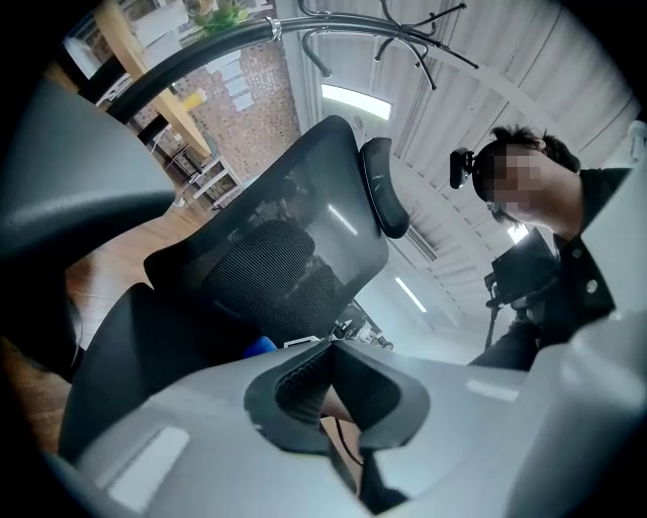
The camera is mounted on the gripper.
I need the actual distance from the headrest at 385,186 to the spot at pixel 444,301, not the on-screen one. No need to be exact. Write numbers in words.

Three hundred forty-five centimetres

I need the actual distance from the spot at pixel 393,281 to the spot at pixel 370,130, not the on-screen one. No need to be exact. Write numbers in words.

Three hundred thirty-one centimetres

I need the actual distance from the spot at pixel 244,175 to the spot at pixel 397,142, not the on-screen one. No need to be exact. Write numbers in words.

Two hundred sixty-five centimetres

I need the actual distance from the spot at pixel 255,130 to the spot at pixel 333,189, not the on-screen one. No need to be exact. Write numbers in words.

Two hundred eighty-four centimetres

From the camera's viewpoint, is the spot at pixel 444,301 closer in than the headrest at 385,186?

No

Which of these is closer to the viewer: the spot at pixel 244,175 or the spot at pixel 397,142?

The spot at pixel 397,142

